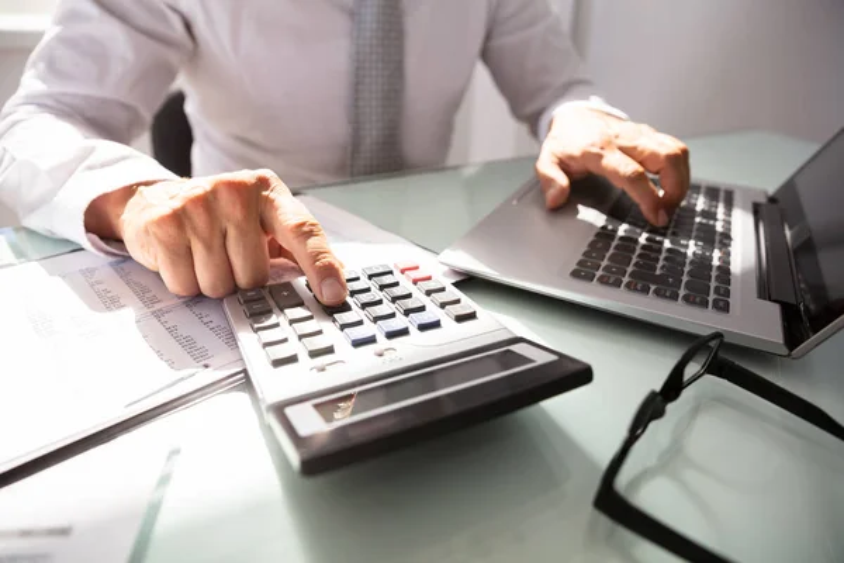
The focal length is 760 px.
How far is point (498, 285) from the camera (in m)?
0.493
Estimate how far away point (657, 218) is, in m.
0.562
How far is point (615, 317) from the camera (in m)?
0.462
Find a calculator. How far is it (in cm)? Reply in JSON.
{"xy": [384, 363], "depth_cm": 36.7}
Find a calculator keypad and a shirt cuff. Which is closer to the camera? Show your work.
Calculator keypad: at (356, 315), depth: about 40.4 cm
Shirt cuff: at (576, 103), depth: about 79.1 cm
Comparison: 40.4 < 79.1
Answer: calculator keypad
